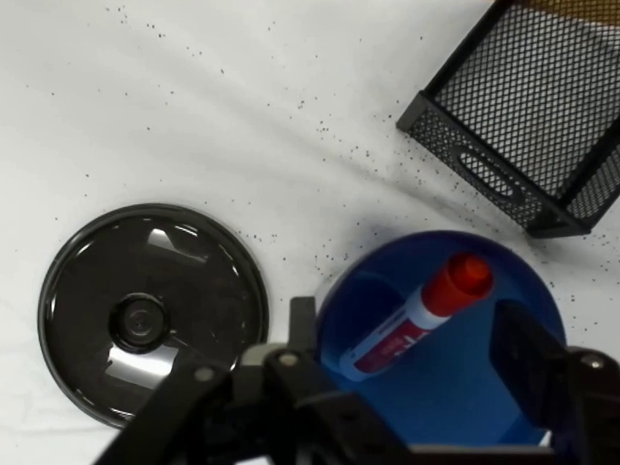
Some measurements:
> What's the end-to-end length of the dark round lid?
118 millimeters
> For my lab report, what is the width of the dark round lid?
83 millimeters
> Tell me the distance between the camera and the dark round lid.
282 millimeters
